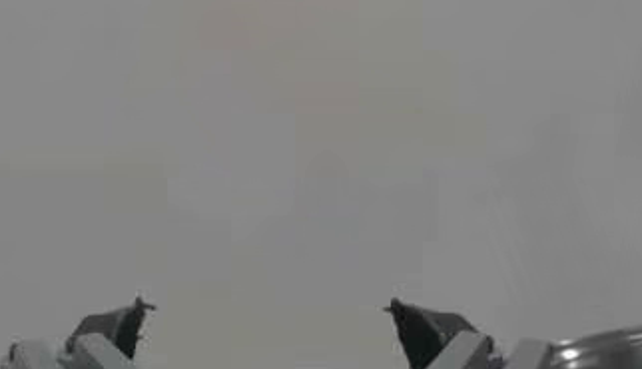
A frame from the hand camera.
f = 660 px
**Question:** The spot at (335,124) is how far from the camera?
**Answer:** 565mm

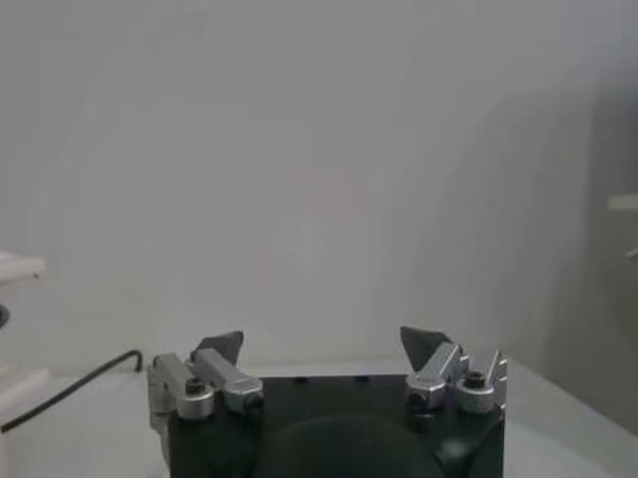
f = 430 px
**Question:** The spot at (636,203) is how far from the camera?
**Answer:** 495mm

